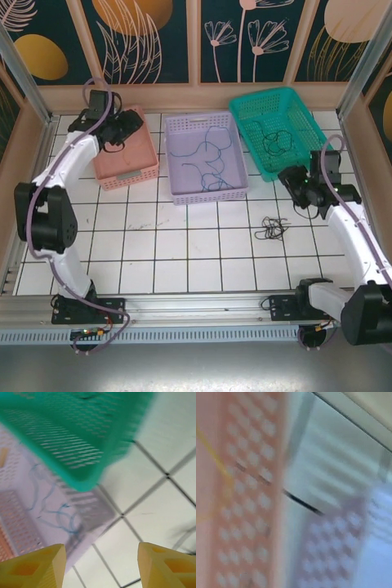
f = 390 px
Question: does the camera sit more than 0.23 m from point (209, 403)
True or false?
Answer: True

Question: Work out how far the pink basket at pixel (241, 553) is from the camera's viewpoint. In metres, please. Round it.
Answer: It's about 0.24 m away.

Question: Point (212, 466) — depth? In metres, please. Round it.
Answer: The depth is 0.28 m.

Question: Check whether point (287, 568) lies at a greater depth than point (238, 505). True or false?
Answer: True

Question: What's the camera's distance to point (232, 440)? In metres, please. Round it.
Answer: 0.28 m, roughly.

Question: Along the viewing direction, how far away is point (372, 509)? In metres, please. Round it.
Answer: It's roughly 0.28 m from the lens.

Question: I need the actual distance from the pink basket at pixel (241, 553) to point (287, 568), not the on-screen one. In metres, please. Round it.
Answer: About 0.07 m.

